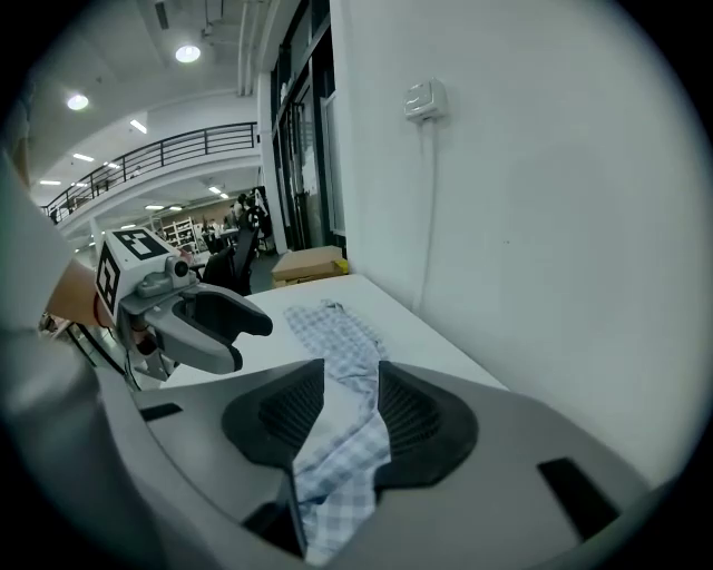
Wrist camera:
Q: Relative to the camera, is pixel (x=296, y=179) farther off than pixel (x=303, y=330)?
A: Yes.
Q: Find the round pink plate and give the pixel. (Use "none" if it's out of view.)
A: none
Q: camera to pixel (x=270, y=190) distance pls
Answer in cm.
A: Approx. 318.4 centimetres.
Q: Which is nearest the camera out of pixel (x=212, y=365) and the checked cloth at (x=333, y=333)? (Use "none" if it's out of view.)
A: Pixel (x=212, y=365).
